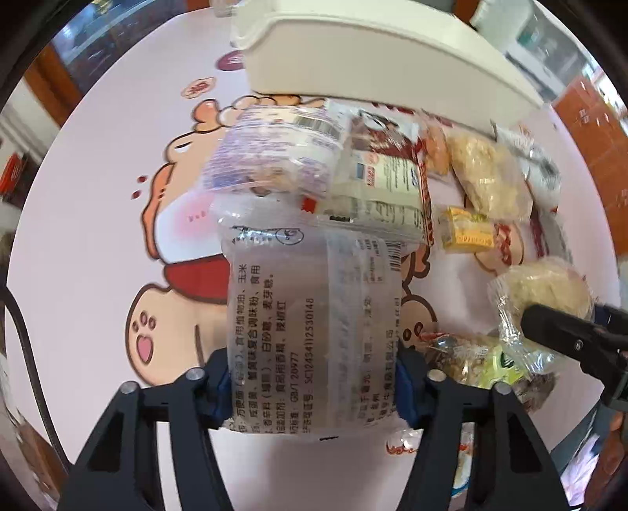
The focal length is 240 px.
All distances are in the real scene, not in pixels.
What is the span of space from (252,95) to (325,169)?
0.14 meters

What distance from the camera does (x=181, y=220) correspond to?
0.14 meters

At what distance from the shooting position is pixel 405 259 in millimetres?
148

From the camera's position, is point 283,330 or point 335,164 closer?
point 283,330

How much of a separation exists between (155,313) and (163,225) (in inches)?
2.30

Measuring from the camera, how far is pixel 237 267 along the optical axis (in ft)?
0.26

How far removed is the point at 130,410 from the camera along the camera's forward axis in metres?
0.05

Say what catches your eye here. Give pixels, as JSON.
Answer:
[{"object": "clear printed packet", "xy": [314, 326]}]

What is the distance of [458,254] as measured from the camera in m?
0.15

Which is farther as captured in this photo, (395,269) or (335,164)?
(335,164)

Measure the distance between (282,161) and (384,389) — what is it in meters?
0.11

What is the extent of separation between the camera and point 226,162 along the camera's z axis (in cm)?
11.7

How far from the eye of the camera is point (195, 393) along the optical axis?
0.204 feet

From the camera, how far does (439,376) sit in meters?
0.07

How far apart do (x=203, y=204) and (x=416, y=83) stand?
19.9 centimetres

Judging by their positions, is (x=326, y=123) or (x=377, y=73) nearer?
(x=326, y=123)

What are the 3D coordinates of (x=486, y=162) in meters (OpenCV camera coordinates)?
(0.136, -0.081, 0.140)

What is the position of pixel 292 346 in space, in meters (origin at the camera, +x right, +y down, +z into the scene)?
(-0.006, 0.026, 0.075)
